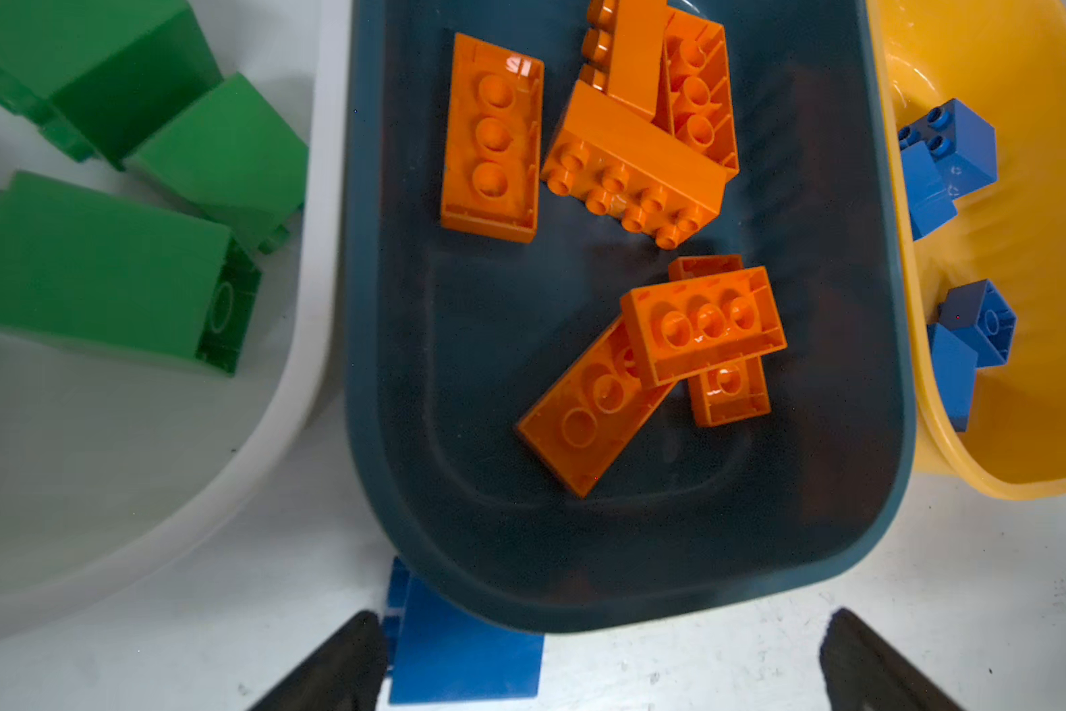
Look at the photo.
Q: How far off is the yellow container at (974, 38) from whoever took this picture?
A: Approx. 25.7 cm.
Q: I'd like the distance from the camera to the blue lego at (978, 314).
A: Approx. 23.6 cm.
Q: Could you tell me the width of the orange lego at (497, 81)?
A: Approx. 3.2 cm.
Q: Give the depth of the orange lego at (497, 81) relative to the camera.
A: Approx. 16.3 cm.
